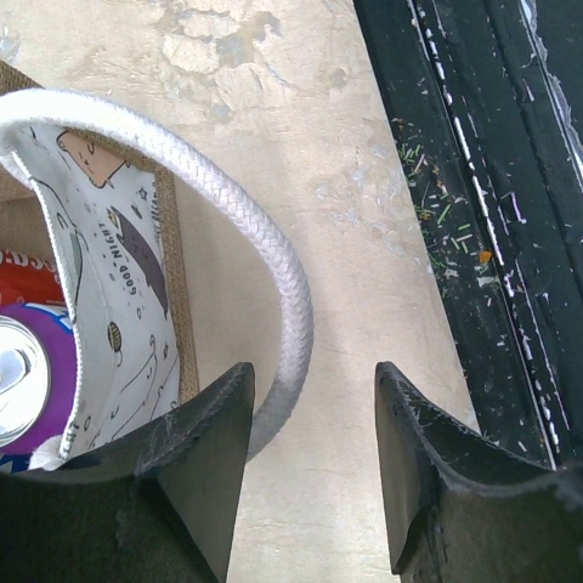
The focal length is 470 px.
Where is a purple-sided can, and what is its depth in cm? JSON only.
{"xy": [11, 361], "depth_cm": 18.7}
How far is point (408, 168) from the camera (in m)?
0.313
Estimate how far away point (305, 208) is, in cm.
30.2
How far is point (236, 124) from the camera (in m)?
0.312
